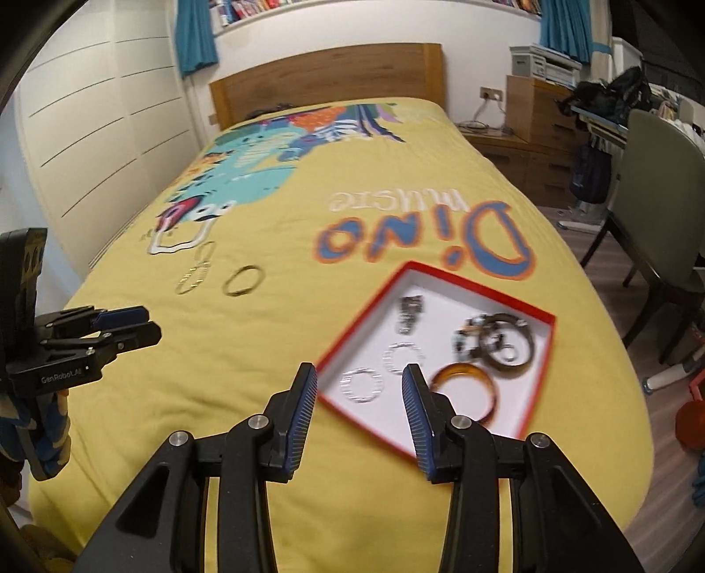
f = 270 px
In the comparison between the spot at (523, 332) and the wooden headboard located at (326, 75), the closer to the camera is the spot at (523, 332).
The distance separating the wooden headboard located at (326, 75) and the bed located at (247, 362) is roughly 178 centimeters.
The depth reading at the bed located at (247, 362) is 31 centimeters.
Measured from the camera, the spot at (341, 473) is 21 centimeters away.
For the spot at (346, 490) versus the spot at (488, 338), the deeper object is the spot at (488, 338).
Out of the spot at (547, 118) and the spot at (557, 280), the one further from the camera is the spot at (547, 118).
